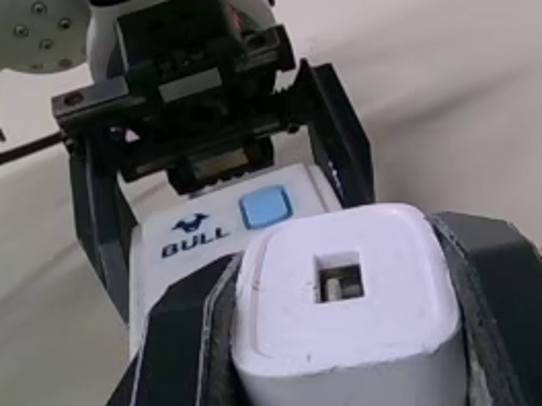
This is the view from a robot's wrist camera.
4cm: is the spot at pixel (378,269) farther than that from the camera?
yep
10cm: is the white charger at (362,372) farther than that from the camera?
nope
80cm: is the spot at pixel (454,72) farther than that from the camera?
nope
10cm: is the spot at pixel (243,56) farther than that from the camera?
yep
20cm: is the spot at pixel (226,359) farther than that from the camera?
nope
40cm: is the spot at pixel (253,195) farther than that from the camera?
nope
Based on this photo, what's the distance between the spot at pixel (534,331) and the white charger at (362,372), in centimetres? Answer in a sentence.
The white charger at (362,372) lies at a distance from the spot at pixel (534,331) of about 1.5cm.
